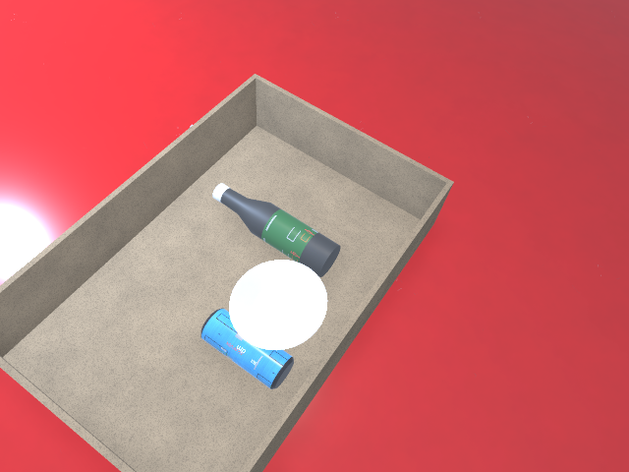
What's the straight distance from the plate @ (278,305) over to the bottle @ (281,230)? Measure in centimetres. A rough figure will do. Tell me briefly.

roughly 13 centimeters

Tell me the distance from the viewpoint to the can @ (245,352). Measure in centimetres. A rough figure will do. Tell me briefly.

Looks like 72 centimeters.

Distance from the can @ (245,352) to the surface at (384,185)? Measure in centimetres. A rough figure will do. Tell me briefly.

I'd say 39 centimeters.

